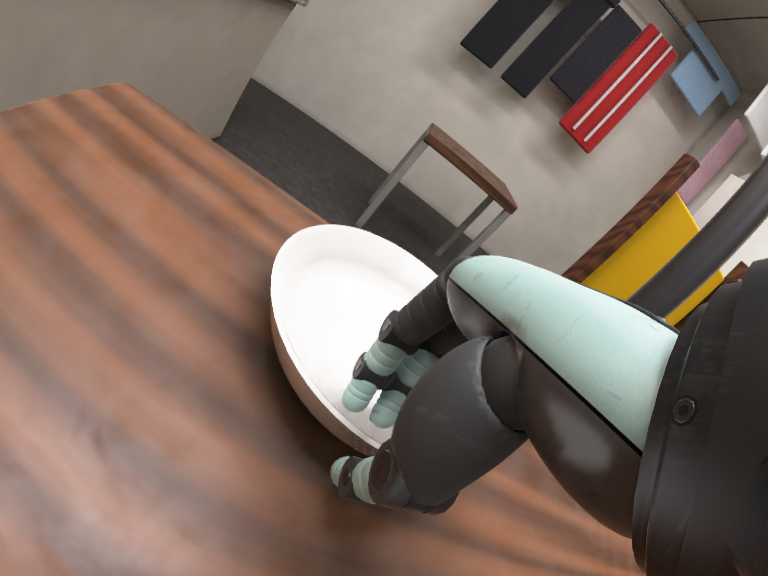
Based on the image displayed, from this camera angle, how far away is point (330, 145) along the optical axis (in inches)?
104.82

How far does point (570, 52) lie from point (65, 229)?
10.597 feet

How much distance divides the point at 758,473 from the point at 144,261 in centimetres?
24.3

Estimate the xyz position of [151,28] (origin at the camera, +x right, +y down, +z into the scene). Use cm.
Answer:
(-66.5, -74.2, 72.4)

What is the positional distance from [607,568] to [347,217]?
6.398 feet

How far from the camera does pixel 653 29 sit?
176.7 centimetres

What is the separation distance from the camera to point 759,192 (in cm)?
14.9

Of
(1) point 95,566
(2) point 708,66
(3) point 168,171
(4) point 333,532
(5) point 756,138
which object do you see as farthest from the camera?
(2) point 708,66

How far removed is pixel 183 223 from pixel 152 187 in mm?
42

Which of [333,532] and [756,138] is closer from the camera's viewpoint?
[333,532]

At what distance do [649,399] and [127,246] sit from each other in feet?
0.78

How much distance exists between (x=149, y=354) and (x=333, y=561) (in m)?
0.13

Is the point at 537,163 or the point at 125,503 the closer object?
the point at 125,503

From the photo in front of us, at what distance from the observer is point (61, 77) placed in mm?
546

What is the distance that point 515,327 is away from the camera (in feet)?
0.25

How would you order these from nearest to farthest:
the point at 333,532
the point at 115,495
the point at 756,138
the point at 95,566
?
the point at 95,566, the point at 115,495, the point at 333,532, the point at 756,138

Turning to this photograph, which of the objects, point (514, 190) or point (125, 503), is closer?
point (125, 503)

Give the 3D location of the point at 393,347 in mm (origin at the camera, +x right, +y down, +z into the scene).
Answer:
(4, 26, 159)

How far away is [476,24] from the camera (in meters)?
2.09

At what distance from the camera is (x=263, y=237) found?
0.27 m

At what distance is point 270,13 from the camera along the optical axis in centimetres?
123.2

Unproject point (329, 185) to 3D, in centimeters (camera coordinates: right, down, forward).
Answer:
(-33.0, -62.0, 216.3)

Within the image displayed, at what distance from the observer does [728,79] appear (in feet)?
5.70
